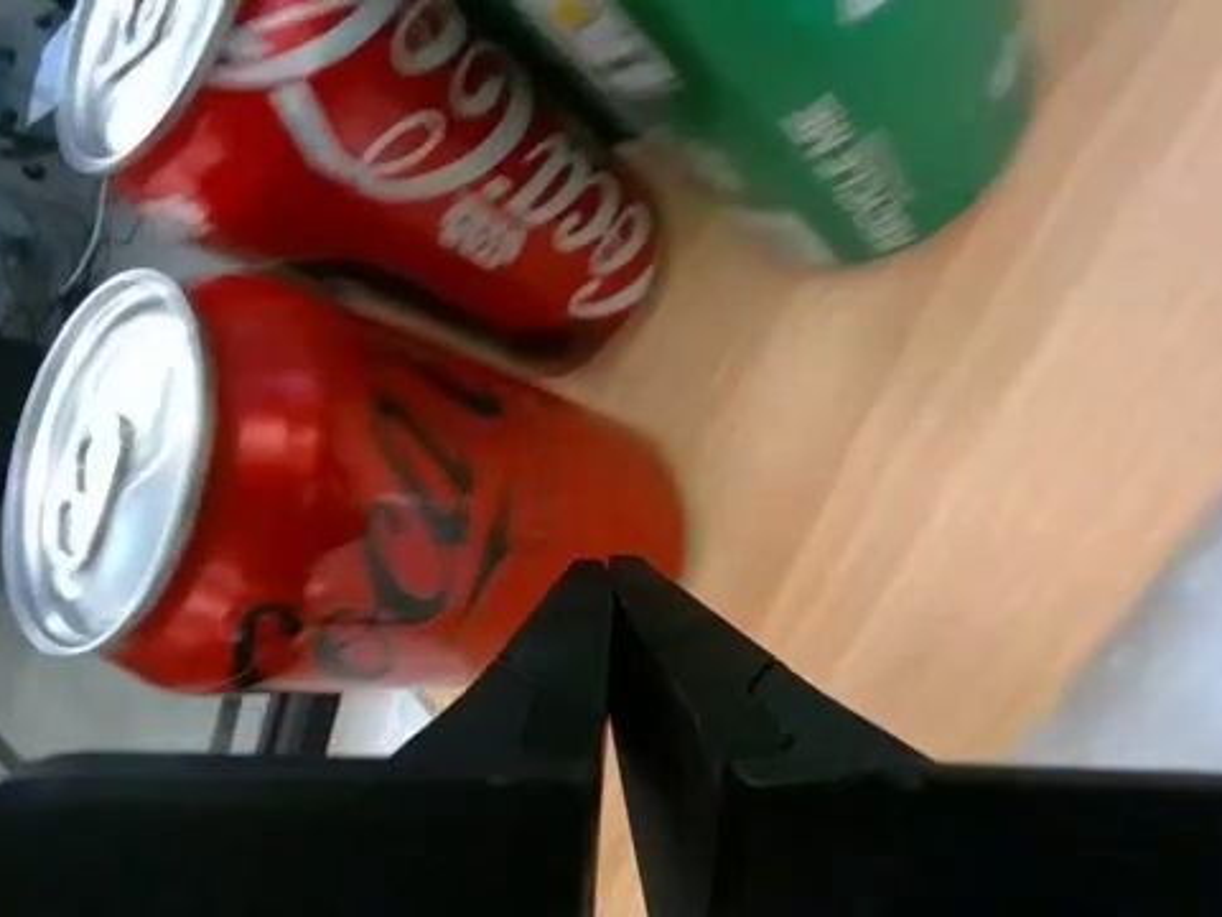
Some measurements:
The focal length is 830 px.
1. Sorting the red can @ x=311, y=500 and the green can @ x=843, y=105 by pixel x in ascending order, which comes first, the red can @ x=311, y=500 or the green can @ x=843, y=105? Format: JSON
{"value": "the red can"}
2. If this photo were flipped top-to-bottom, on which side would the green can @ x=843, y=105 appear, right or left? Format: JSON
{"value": "right"}
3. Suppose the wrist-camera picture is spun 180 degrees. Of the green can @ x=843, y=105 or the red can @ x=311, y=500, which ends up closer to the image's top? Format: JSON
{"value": "the red can"}
